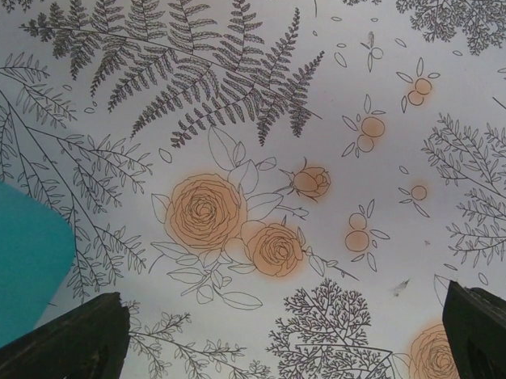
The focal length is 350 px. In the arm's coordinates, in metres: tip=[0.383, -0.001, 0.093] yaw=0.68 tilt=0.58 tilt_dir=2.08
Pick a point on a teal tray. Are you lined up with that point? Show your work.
Teal tray: at (7, 237)
Going straight down, the gripper lands at: (278, 274)
Gap right in the image ≈ -0.105 m
Gap up in the image ≈ 0.020 m
Image right, in the arm's axes = (cos(yaw), sin(yaw)) = (cos(0.68), sin(0.68)) = (0.778, 0.629)
Image up, in the arm's axes = (-sin(yaw), cos(yaw)) = (-0.629, 0.778)
Move = gap right × image right + gap up × image up = -0.105 × (0.778, 0.629) + 0.020 × (-0.629, 0.778) = (-0.094, -0.050) m
New position = tip + move = (0.383, -0.001) + (-0.094, -0.050) = (0.289, -0.051) m
Distance to move = √((-0.094)² + (-0.050)²) = 0.106 m
Lined up (within 0.02 m)? 0.106 ≥ 0.02, so no
